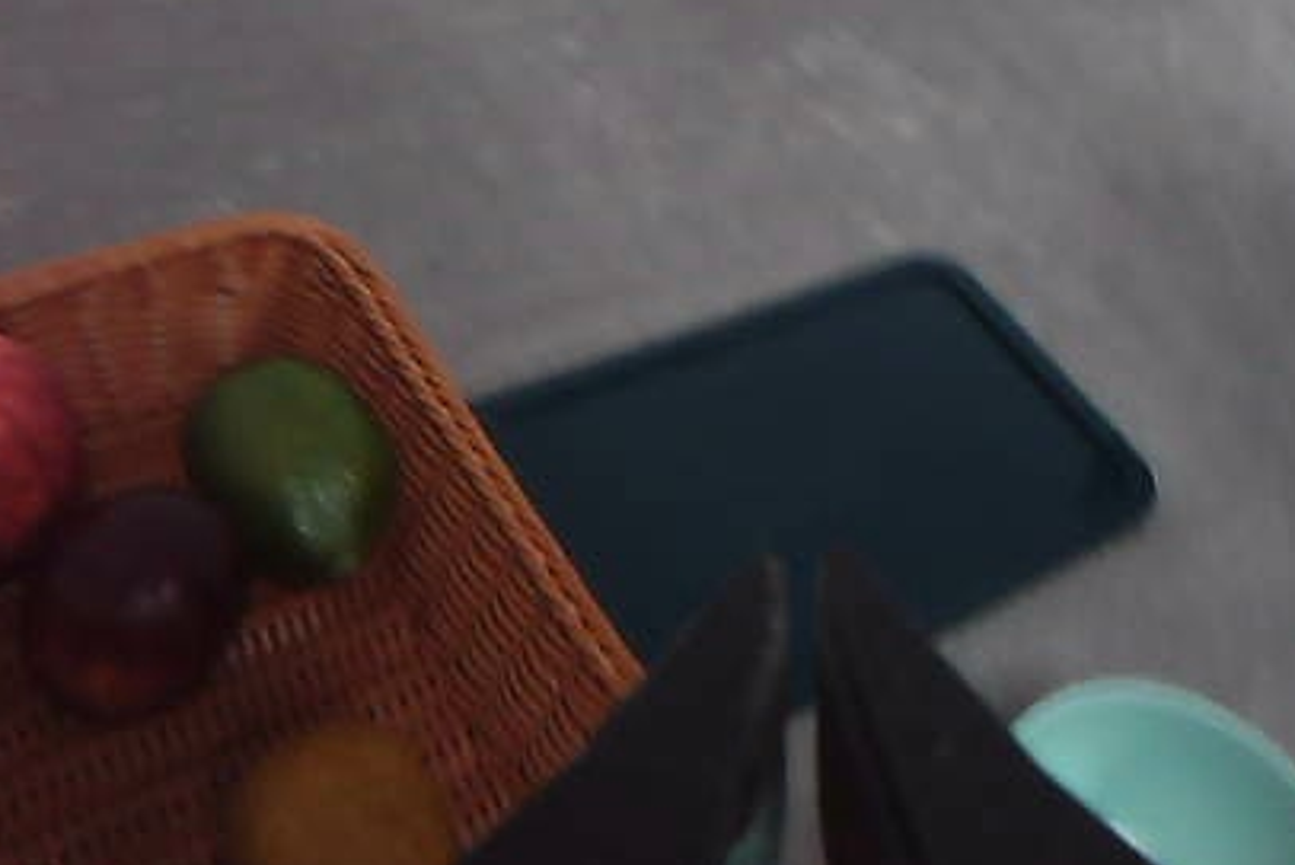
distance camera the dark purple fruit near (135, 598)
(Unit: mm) 402 millimetres
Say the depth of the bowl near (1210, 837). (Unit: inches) 18.7 inches
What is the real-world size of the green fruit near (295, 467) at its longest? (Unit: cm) 7.5 centimetres
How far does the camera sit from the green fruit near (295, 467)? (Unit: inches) 17.7 inches
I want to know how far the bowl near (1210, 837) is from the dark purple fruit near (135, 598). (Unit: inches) 13.3 inches
